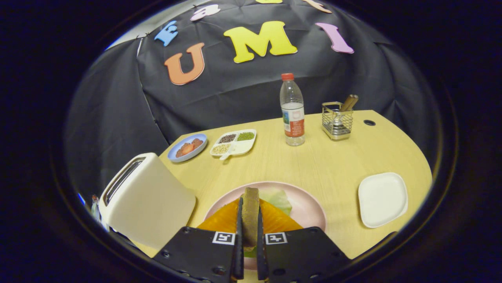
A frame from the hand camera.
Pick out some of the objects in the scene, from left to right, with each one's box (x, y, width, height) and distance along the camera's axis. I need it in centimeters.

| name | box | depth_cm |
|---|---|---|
| orange letter | [164, 43, 41, 42] | 58.9 |
| blue oval plate | [167, 134, 40, 29] | 47.7 |
| pink plate | [204, 181, 123, 89] | 17.0 |
| white divided tray | [209, 129, 47, 27] | 41.6 |
| plastic bottle | [280, 73, 25, 73] | 29.1 |
| metal wire basket | [322, 102, 31, 38] | 32.4 |

